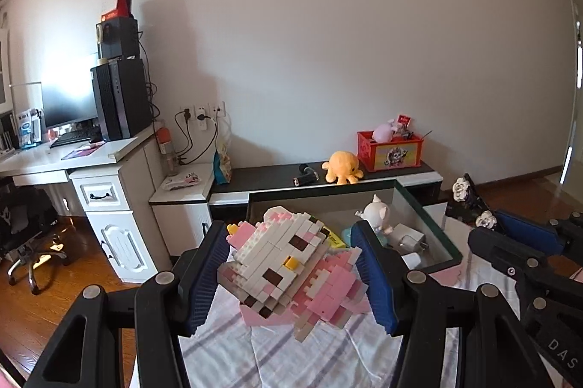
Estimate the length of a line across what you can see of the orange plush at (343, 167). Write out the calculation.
True size ~ 17.1 cm
Endpoints: (325, 173), (359, 163)
Size in pixels = sqrt((359 - 325)**2 + (173 - 163)**2) = 35 px
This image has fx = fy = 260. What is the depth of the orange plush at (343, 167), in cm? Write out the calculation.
Distance from the camera = focal length * true size / size in pixels = 260 * 17.1 / 35 = 127.0 cm
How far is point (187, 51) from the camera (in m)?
1.255
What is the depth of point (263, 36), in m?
1.270
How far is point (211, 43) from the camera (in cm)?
125.6
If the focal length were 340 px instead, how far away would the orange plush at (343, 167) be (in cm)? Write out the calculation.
Distance from the camera = focal length * true size / size in pixels = 340 * 17.1 / 35 = 166.1 cm
